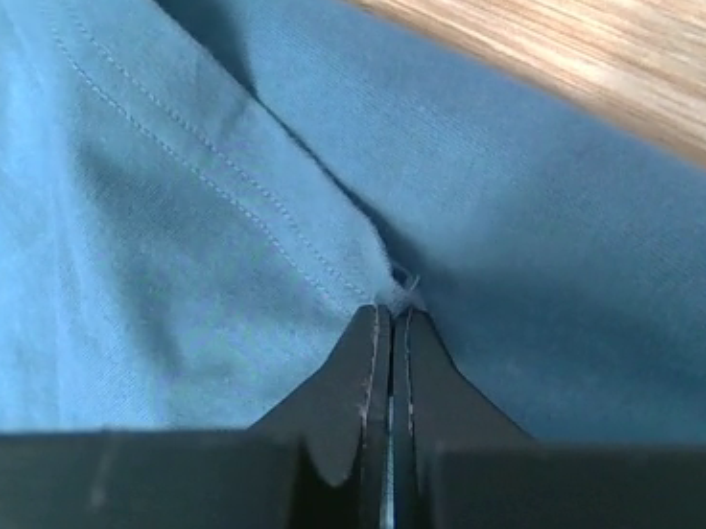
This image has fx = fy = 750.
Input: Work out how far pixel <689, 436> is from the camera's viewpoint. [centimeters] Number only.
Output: 12.3
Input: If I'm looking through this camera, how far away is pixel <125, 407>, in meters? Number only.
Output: 0.188
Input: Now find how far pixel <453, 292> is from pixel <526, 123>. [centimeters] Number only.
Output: 3.4
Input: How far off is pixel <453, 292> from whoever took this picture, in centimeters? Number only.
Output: 14.1
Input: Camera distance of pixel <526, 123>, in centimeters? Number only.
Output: 13.1
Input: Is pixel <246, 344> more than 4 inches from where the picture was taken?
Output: Yes
